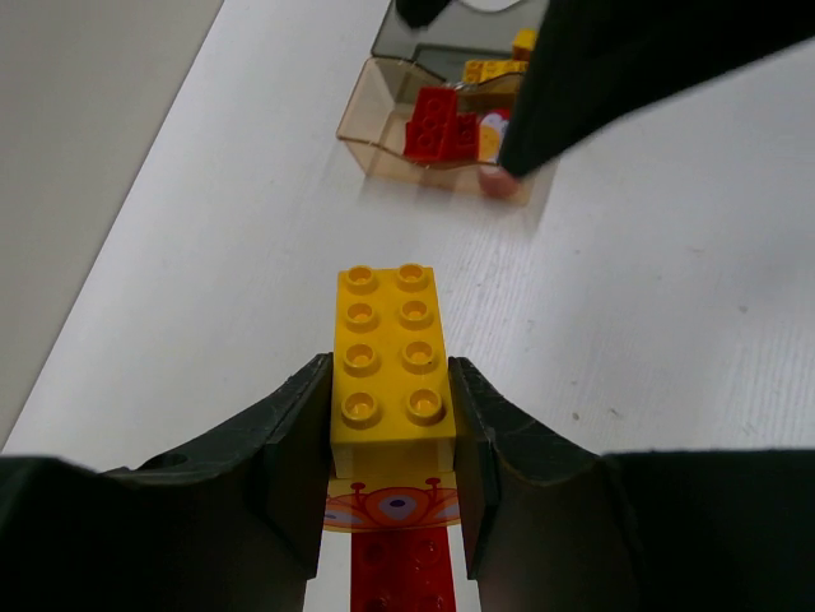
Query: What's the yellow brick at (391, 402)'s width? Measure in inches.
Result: approx. 1.2 in
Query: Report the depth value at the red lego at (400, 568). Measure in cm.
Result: approx. 14.6 cm
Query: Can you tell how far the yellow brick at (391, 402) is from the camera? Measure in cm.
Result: approx. 12.9 cm
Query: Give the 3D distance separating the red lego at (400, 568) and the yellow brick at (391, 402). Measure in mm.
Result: approx. 55 mm
